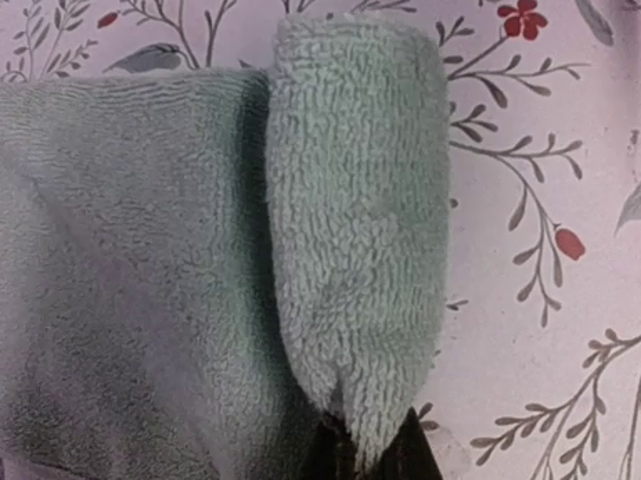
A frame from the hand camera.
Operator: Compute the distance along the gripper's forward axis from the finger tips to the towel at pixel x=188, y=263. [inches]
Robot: 1.3
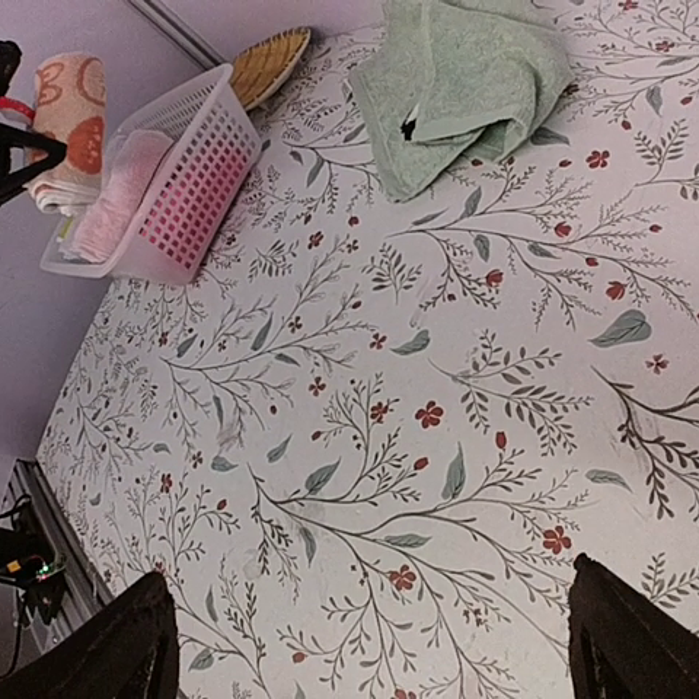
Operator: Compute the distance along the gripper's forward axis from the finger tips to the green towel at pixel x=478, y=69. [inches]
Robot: 12.7
